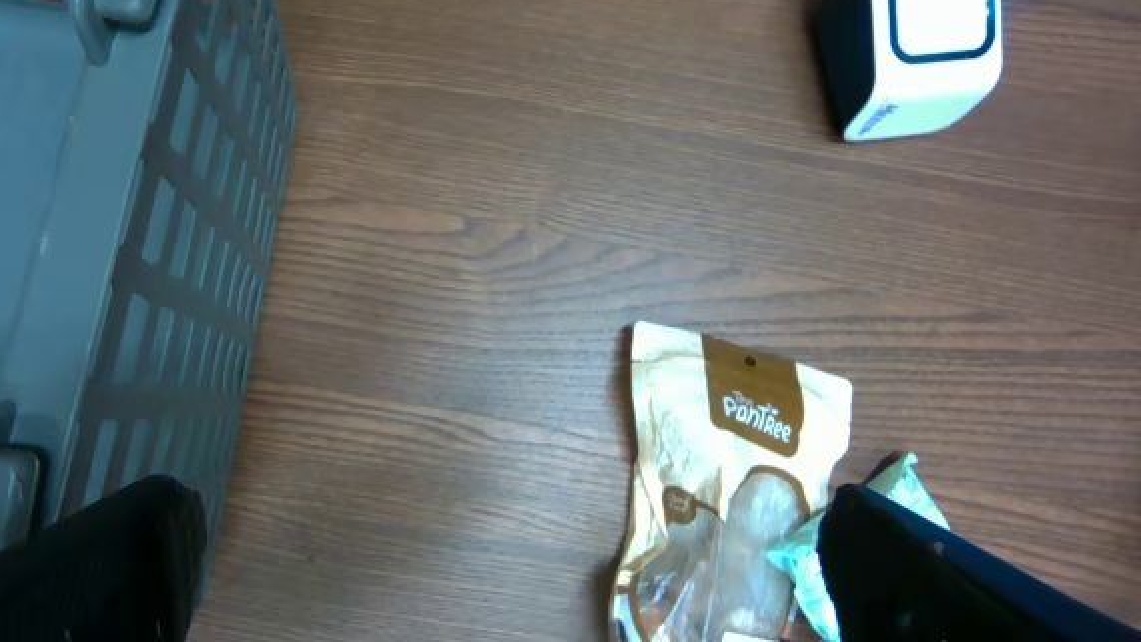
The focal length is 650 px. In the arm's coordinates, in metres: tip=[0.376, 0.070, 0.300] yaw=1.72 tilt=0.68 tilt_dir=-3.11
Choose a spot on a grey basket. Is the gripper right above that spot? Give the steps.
Grey basket: at (128, 134)
Spot straight below the gripper: (451, 451)
Error right in the image ~ -0.083 m
Error up in the image ~ 0.076 m
Image right, in the arm's axes = (cos(yaw), sin(yaw)) = (cos(1.72), sin(1.72)) = (-0.149, 0.989)
Image up, in the arm's axes = (-sin(yaw), cos(yaw)) = (-0.989, -0.149)
Move = error right * image right + error up * image up = -0.083 * (-0.149, 0.989) + 0.076 * (-0.989, -0.149) = (-0.063, -0.093) m
New position = tip + move = (0.376, 0.070) + (-0.063, -0.093) = (0.313, -0.023) m
Length of the move = sqrt((-0.063)**2 + (-0.093)**2) = 0.112 m
Lined up (within 0.02 m)? 0.112 >= 0.02, so no
